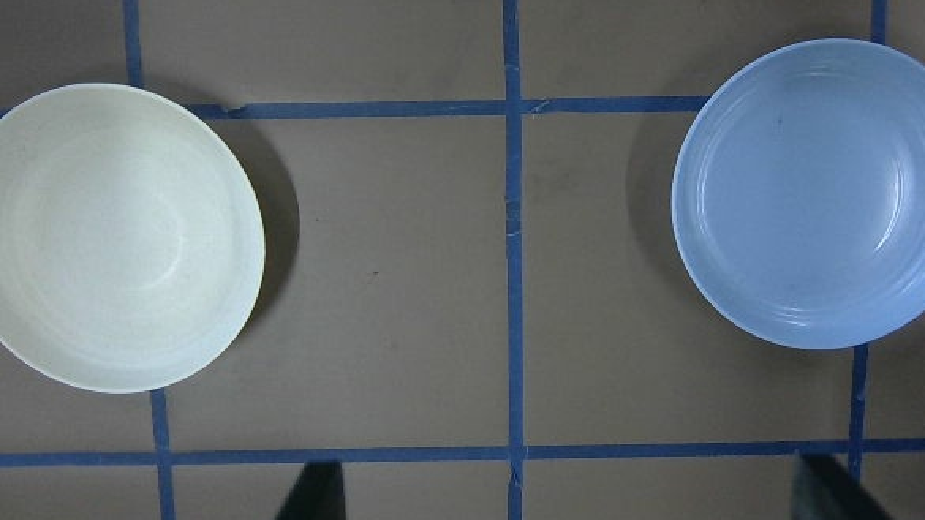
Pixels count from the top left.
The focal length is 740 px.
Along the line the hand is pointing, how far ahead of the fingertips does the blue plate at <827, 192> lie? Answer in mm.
335 mm
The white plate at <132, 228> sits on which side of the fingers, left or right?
Left
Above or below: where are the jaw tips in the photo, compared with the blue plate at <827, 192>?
Below
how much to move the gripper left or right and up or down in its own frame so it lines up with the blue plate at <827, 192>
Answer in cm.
19.9 cm right and 3.2 cm up
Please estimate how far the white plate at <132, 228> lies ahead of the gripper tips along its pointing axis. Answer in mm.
331 mm
